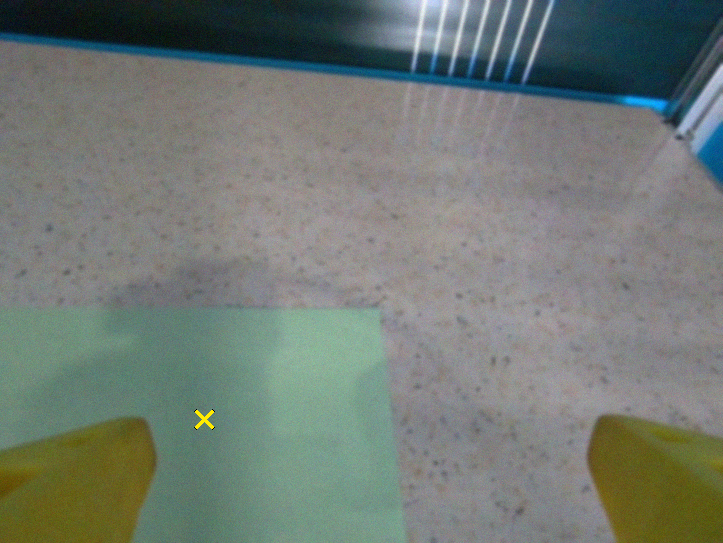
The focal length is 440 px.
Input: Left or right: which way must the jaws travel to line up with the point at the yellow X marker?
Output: Left
